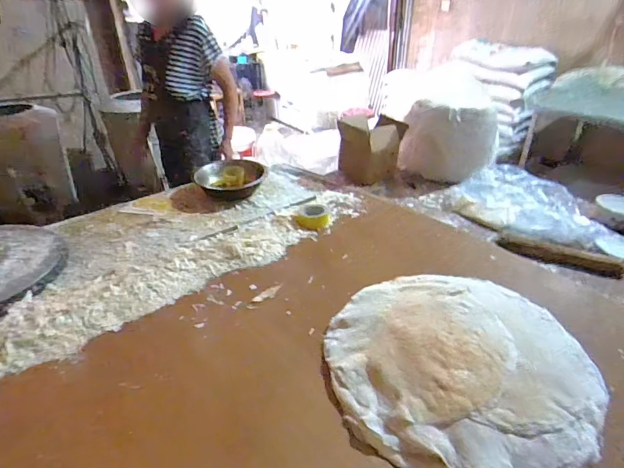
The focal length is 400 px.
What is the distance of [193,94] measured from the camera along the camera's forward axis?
6.067 feet

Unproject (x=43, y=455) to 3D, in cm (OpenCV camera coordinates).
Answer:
(-43.6, 36.0, 66.4)

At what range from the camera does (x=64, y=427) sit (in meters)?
0.703

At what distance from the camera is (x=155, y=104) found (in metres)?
1.951

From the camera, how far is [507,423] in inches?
26.35

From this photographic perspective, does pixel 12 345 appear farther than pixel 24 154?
No

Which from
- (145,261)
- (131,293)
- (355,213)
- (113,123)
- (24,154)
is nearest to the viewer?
(131,293)

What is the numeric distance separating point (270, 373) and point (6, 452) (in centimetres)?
44.3

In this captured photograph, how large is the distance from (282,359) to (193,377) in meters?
0.175

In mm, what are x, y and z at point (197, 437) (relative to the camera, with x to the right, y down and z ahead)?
(-192, 344, 678)

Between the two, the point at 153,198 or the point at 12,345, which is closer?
the point at 12,345

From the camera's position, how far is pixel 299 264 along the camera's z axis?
111.0 centimetres

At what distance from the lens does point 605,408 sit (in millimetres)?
715

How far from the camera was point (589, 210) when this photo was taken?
4.961ft

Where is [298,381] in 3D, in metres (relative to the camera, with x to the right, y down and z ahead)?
(-0.027, 0.287, 0.778)

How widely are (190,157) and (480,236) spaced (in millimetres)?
1408

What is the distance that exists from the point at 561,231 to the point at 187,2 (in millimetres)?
1619

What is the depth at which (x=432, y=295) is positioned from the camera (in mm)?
931

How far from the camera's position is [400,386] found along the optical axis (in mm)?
723

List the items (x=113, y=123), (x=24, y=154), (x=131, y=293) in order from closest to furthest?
(x=131, y=293) < (x=24, y=154) < (x=113, y=123)

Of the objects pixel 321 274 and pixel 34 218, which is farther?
pixel 34 218

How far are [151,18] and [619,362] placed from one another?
1946 mm

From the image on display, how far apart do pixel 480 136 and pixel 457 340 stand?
3.479 feet
